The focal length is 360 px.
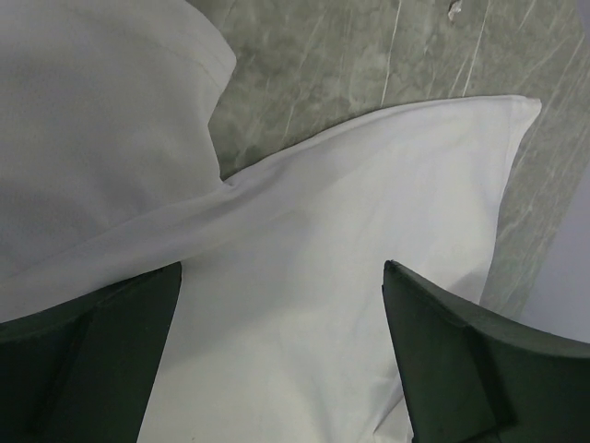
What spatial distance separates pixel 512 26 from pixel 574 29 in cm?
15.6

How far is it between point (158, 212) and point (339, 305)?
154 mm

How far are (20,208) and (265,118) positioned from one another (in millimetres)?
96

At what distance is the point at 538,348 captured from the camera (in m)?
0.06

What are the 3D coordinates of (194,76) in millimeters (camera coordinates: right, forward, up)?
(-36, 132, 54)

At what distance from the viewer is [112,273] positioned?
0.13m

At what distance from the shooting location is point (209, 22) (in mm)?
128

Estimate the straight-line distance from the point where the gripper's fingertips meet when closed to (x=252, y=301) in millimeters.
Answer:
49

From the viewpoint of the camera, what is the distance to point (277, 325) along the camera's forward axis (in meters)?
0.21

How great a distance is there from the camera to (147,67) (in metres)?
0.12

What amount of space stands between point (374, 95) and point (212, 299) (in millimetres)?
139

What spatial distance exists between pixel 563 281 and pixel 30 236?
0.83 meters

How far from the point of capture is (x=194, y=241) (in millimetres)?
149

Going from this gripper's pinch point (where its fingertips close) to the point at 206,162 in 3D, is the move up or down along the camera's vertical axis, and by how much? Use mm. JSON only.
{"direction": "up", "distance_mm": 42}

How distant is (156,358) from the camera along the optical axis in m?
0.13

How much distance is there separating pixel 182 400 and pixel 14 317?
9.7 centimetres

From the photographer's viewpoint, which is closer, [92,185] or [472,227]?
[92,185]

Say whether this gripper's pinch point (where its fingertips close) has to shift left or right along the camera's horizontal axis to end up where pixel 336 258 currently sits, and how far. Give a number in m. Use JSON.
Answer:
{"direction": "right", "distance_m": 0.033}

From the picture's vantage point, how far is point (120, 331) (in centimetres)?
10.0

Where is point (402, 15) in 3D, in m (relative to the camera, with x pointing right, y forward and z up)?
(0.058, 0.192, 0.112)

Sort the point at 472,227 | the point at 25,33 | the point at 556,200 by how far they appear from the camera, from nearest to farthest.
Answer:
the point at 25,33
the point at 472,227
the point at 556,200

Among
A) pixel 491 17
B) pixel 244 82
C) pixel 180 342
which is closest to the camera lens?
pixel 244 82

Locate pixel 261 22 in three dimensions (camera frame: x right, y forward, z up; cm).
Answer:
(-1.3, 14.1, 7.9)

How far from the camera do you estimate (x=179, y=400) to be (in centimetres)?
18.1

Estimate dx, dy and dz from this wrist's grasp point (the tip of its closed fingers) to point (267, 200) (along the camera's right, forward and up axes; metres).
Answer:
(-0.006, 0.022, 0.029)

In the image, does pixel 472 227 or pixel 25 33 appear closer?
pixel 25 33

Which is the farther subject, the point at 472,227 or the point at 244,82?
the point at 472,227
